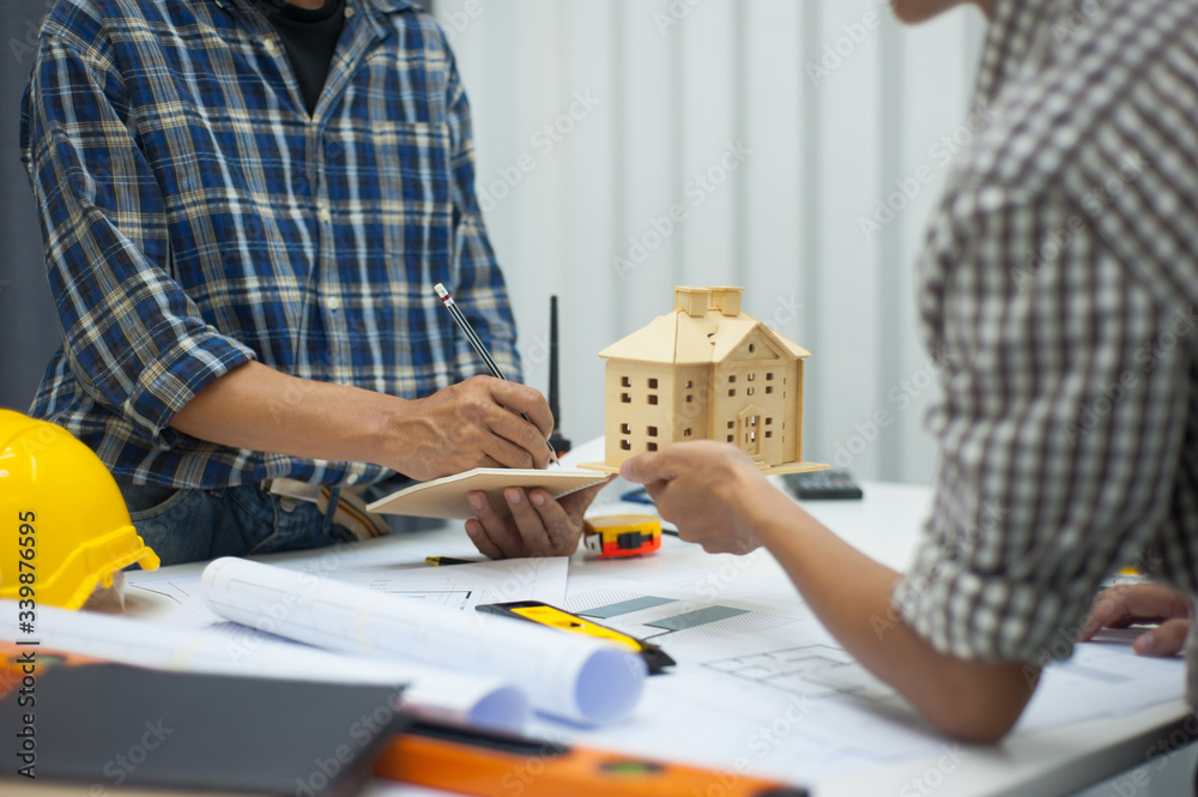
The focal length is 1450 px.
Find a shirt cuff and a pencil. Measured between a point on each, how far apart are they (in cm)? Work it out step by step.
Shirt cuff: pixel (988, 616), depth ≈ 83.9 cm
Pencil: pixel (480, 350), depth ≈ 136.5 cm
Offset across the image ≈ 37.7 cm
Depth offset = 136.5 - 83.9 = 52.6 cm
Total distance = √(offset across the image² + depth offset²) = √(37.7² + 52.6²) = 64.7 cm
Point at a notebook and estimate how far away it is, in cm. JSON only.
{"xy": [486, 482], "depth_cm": 124.8}
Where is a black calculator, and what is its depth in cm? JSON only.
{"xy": [823, 485], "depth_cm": 163.1}
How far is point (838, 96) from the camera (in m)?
2.03
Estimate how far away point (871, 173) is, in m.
2.02
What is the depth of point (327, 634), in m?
1.00
